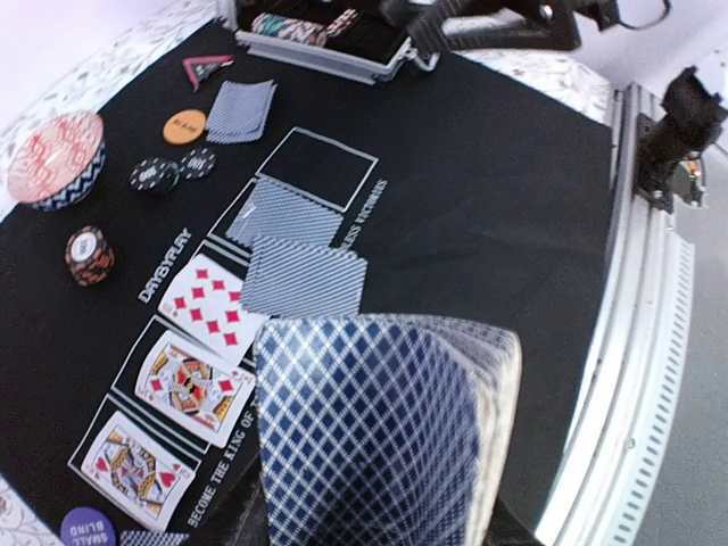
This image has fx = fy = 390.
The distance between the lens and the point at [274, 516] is 0.06 m.
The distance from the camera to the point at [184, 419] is 0.25 m.
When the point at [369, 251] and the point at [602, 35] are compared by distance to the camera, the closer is the point at [369, 251].
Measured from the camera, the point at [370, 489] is 0.06 m away.
